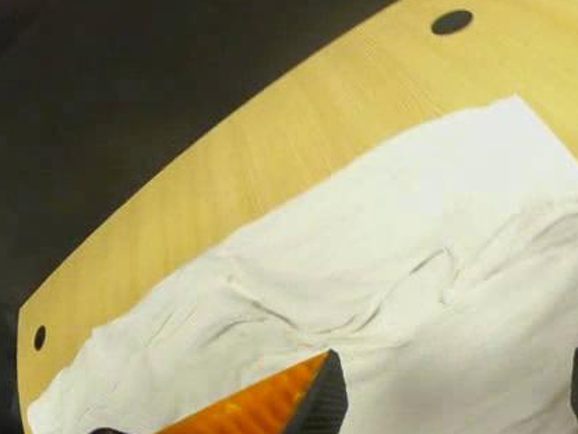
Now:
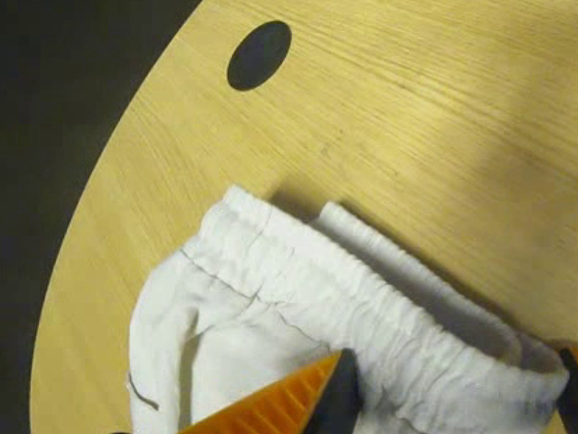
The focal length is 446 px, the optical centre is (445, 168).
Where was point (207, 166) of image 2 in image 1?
[410, 64]
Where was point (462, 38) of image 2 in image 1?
[562, 32]
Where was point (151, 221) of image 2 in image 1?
[355, 86]
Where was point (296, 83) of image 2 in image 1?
[474, 38]
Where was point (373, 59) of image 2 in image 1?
[517, 34]
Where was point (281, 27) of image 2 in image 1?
[467, 13]
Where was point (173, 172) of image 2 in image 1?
[381, 66]
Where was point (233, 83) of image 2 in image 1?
[434, 31]
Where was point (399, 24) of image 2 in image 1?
[534, 23]
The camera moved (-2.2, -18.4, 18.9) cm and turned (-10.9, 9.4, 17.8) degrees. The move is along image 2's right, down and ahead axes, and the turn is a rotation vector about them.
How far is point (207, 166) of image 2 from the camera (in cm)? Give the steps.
Match in image 1: (410, 64)
Lens distortion: too large to triangulate
Depth ~ 24.4 cm
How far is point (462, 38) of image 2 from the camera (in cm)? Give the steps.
Match in image 1: (562, 32)
Lens distortion: too large to triangulate
Depth ~ 21.1 cm
